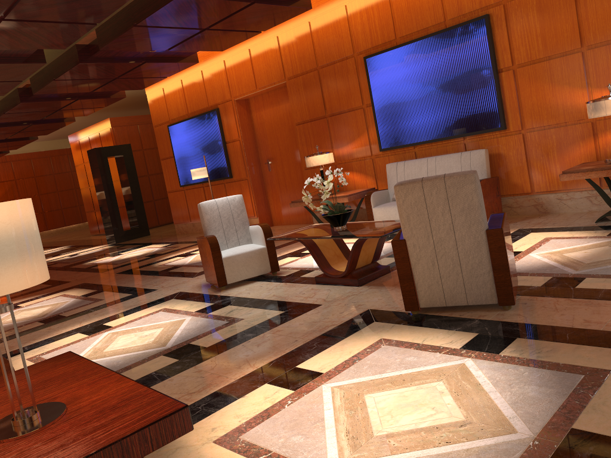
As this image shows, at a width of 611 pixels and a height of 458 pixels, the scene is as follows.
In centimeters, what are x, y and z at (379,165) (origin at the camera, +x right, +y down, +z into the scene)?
(115, -66, 827)

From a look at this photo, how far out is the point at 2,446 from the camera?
1627 millimetres

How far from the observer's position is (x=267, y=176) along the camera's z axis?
1075 cm

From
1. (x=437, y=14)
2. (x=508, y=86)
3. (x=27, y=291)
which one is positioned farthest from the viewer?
(x=27, y=291)

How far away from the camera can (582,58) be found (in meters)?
5.98

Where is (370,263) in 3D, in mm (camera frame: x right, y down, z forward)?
(631, 541, 5156)

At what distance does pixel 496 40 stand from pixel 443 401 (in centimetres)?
541

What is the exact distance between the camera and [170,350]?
3.99m

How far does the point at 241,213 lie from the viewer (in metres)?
6.28

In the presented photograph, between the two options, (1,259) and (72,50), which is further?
(72,50)

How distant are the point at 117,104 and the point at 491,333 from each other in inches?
657

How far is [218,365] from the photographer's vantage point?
3485 millimetres

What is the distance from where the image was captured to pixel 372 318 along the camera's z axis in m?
3.85

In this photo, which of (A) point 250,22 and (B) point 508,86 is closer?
(B) point 508,86

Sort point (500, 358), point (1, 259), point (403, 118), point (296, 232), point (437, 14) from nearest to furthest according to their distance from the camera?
point (1, 259) < point (500, 358) < point (296, 232) < point (437, 14) < point (403, 118)

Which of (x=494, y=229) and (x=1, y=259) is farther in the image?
(x=494, y=229)

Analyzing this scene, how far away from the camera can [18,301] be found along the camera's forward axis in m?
7.53

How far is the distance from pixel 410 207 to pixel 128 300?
3941mm

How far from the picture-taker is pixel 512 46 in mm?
6512

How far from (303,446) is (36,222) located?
1.44 m

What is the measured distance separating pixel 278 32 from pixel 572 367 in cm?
791

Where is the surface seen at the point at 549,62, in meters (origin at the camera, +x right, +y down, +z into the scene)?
(2.88, -1.71, 6.24)

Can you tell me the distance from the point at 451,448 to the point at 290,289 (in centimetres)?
321
